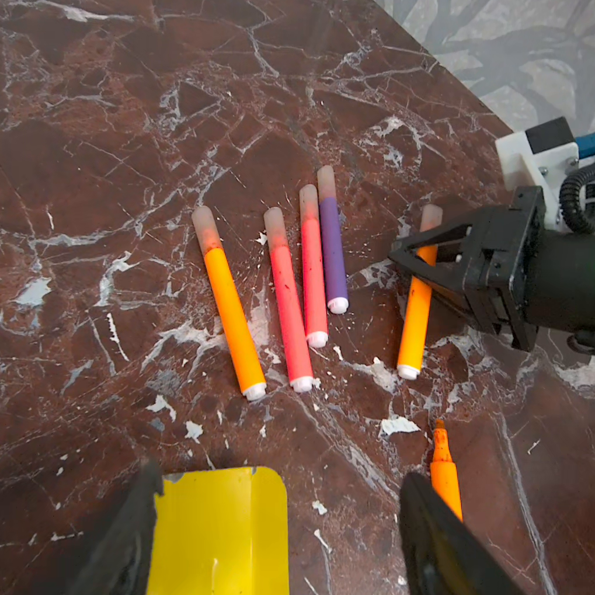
> Looking through the camera, which side of the purple pen at pixel (328, 197) does the pen cap at pixel (204, 216) not sit on, left or right?
right
> Going left to right through the image, is the purple pen at pixel (328, 197) the first of the purple pen at pixel (328, 197) and the pen cap at pixel (204, 216) you would count?
no
> Ranked by vertical place in the image, with rank 1 nearest the top edge, which of the orange pen at pixel (242, 350) or the pen cap at pixel (204, 216) has the higher-numbered rank?
the orange pen
> If objects were handed over in order from the top of the image to the bottom, which of the orange pen at pixel (242, 350) or the pen cap at pixel (204, 216) would be handed over first?
the pen cap
